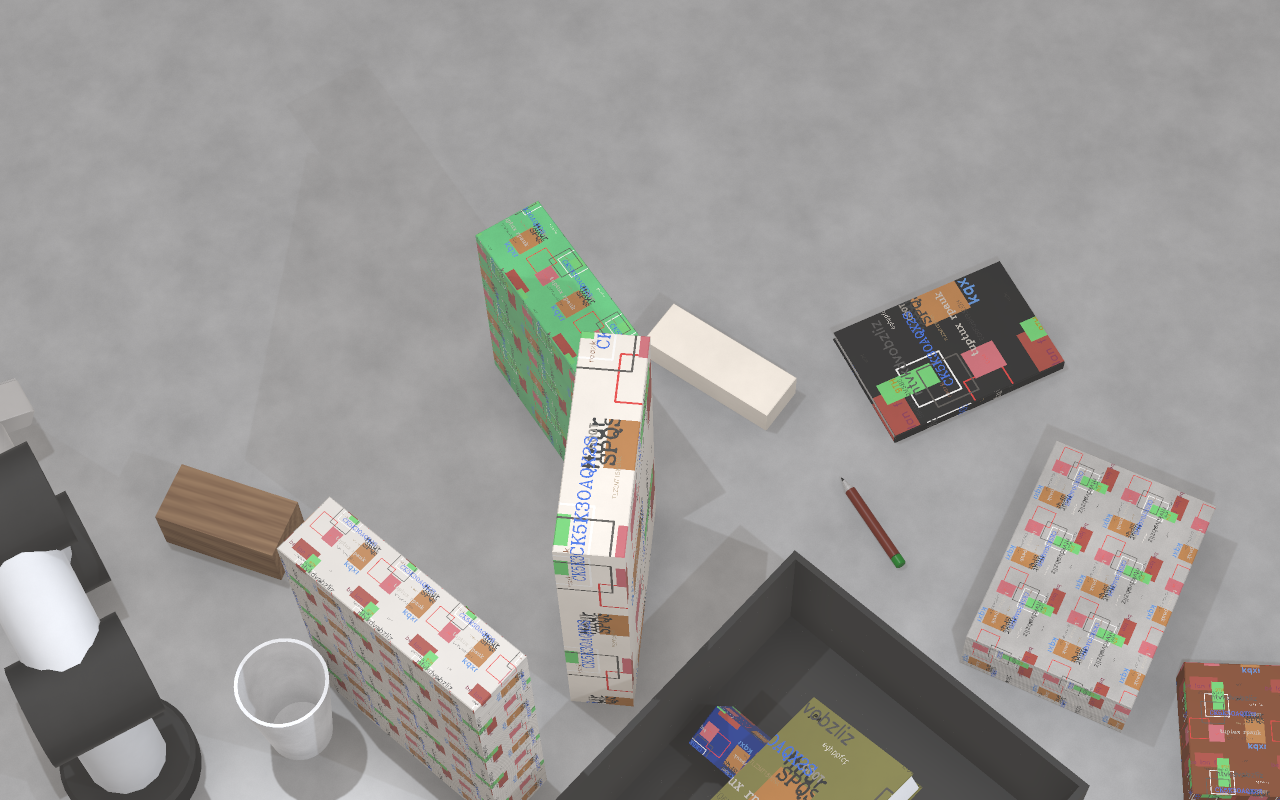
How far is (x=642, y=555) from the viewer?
1.948 meters

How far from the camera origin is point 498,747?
1809 mm

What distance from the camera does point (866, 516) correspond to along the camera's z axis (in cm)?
206.9

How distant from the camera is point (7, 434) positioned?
2046 millimetres

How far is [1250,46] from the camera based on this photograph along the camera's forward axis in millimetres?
2310

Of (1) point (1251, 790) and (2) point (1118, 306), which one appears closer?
(1) point (1251, 790)

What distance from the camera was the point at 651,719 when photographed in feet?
6.196

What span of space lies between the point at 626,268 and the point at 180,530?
1.567 feet

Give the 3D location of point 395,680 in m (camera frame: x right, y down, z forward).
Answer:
(-0.188, 0.215, 1.818)

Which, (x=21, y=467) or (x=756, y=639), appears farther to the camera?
(x=756, y=639)

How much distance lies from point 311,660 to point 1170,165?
0.939 meters

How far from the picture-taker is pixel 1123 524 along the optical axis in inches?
78.98

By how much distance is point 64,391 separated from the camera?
7.067ft

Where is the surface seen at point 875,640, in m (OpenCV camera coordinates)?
(0.192, 0.196, 1.929)

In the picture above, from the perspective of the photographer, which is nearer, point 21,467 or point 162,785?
point 21,467

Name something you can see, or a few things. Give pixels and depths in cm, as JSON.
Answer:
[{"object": "block", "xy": [228, 520], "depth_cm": 203.2}, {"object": "pen", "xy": [873, 525], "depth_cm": 206.4}]

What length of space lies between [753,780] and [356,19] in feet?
3.007

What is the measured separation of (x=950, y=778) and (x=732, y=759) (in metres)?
0.187
